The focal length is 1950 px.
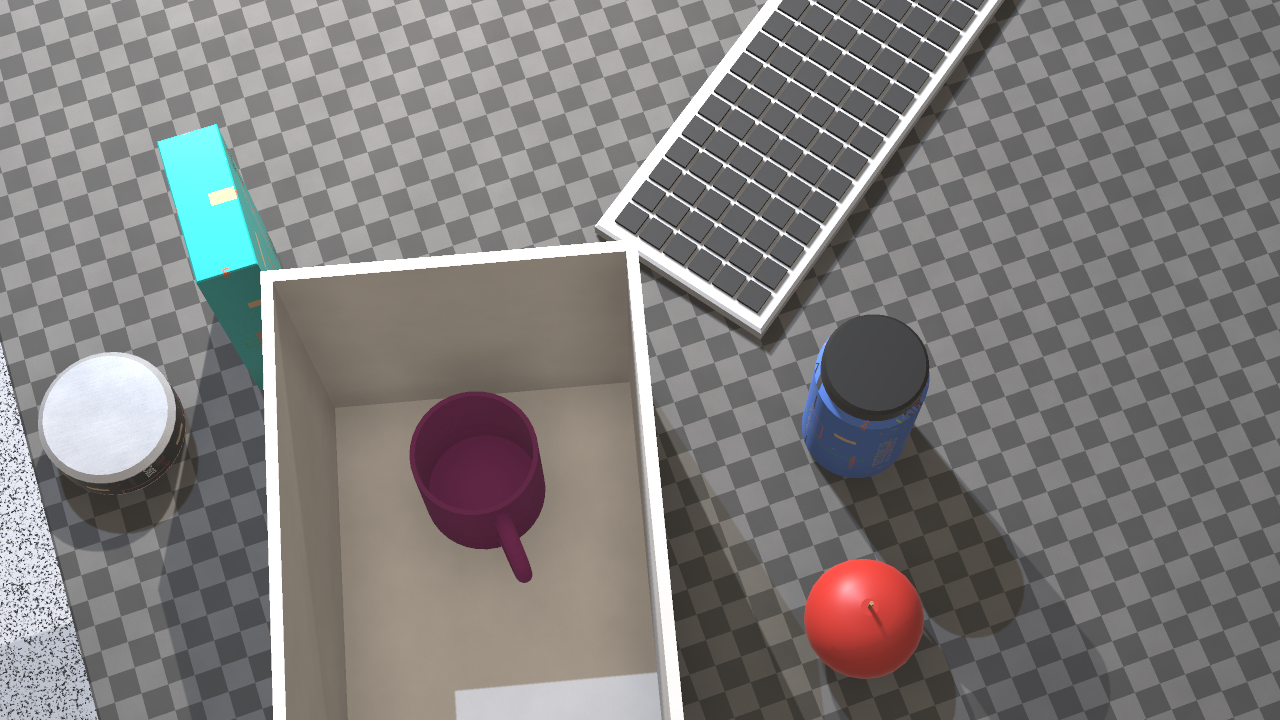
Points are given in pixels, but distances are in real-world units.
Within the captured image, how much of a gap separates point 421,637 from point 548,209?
0.964 feet

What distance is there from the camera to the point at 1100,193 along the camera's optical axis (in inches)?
50.56

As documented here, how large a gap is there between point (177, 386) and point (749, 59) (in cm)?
43.1

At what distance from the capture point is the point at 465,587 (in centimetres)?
119.5

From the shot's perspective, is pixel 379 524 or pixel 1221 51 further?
pixel 1221 51

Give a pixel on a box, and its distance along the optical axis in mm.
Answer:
(221,236), 1076 mm

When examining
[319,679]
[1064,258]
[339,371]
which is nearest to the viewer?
[319,679]

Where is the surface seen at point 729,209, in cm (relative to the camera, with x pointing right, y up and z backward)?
(5.8, 9.8, -126.6)

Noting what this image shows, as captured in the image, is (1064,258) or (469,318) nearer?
(469,318)

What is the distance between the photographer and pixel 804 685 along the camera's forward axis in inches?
46.36

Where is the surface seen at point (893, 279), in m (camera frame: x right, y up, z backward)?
(0.164, 0.052, -1.265)

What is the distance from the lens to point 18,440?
211.4 cm

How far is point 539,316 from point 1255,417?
1.529 ft

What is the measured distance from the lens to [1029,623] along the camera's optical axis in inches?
46.84

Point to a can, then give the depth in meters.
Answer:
[111,423], 1.198 meters

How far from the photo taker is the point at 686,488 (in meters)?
1.22

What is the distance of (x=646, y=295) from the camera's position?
1.26 m

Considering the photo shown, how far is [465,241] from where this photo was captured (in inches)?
50.19

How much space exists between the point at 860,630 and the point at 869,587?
0.03m
